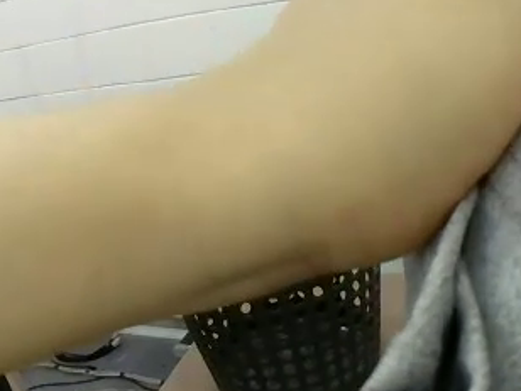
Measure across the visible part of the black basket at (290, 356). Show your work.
Physical size ~ 18.0 cm
Edge pixels: (214, 377), (379, 329)
Size in pixels = sqrt((379 - 214)**2 + (377 - 329)**2) = 172 px
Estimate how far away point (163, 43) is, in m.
1.795
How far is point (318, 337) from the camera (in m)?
0.574
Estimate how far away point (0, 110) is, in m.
2.002
